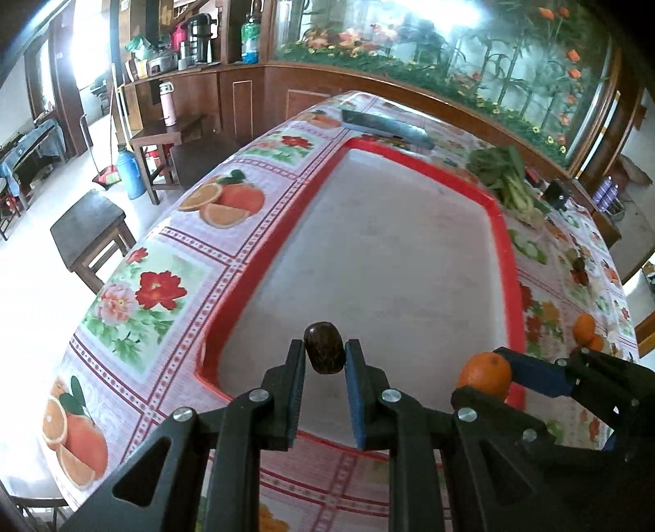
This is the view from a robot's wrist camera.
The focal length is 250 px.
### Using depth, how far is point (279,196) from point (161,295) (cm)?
13.9 cm

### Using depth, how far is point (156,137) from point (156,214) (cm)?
47.1 cm

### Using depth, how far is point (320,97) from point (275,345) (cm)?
129.3 cm

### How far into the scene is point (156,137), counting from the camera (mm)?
894 mm

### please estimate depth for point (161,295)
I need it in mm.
153 mm

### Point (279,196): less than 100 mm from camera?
no

